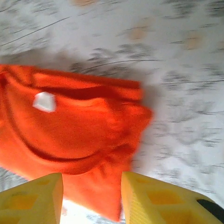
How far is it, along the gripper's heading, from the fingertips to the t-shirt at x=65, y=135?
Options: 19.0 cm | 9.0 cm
9.0 cm
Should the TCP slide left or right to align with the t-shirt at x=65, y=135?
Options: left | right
left
